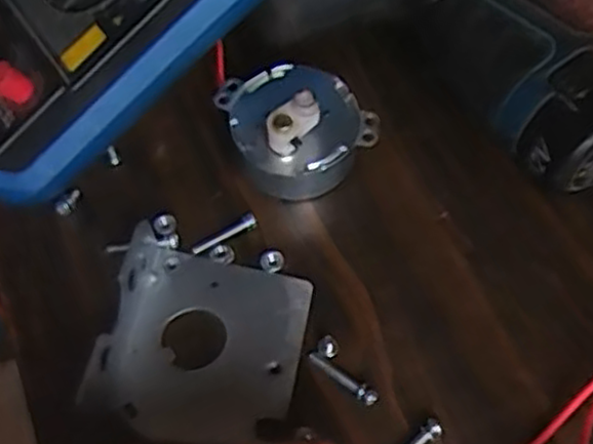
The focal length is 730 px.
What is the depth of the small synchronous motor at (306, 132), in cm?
28.3
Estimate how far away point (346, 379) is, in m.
0.247
